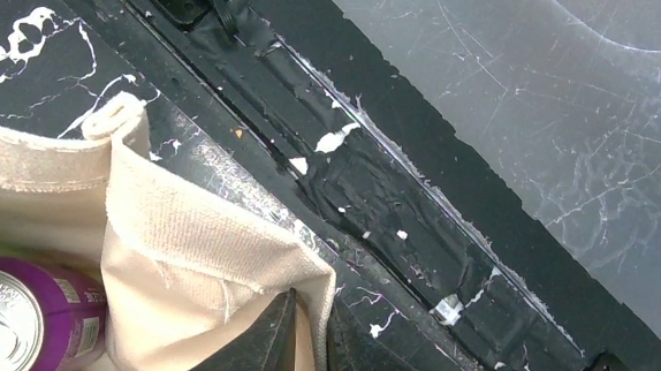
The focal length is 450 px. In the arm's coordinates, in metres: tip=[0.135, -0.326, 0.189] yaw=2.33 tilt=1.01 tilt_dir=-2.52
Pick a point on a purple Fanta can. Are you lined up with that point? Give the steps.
Purple Fanta can: at (30, 322)
Going straight down, the gripper lands at: (261, 306)
Gap right in the picture ~ -0.107 m
Gap up in the picture ~ -0.007 m
Picture right, in the arm's axes = (cos(yaw), sin(yaw)) = (cos(2.33), sin(2.33)) = (-0.688, 0.725)
Picture up, in the arm's axes = (-sin(yaw), cos(yaw)) = (-0.725, -0.688)
Move = gap right * picture right + gap up * picture up = -0.107 * (-0.688, 0.725) + (-0.007) * (-0.725, -0.688) = (0.079, -0.073) m
Target = tip + move = (0.135, -0.326) + (0.079, -0.073) = (0.214, -0.399) m
Length of the move = sqrt(0.079**2 + (-0.073)**2) = 0.108 m
Lined up (within 0.02 m)? 0.108 >= 0.02, so no
